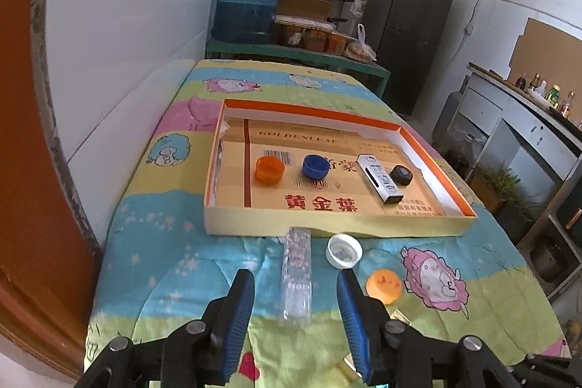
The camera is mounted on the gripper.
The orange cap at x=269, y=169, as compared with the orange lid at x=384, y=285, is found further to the left in the image.
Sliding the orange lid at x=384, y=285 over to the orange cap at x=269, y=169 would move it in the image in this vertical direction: up.
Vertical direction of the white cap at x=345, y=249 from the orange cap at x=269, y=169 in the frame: down
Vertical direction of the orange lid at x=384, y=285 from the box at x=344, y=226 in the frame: down
